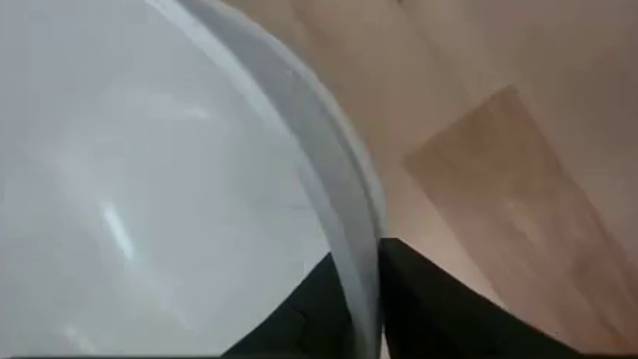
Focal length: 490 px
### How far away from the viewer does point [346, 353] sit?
67 mm.

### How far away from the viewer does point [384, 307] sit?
100 mm.

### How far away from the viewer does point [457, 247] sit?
184 mm.

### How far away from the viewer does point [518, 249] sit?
179 mm.

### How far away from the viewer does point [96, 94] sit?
135 mm.

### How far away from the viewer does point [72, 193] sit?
150 mm.

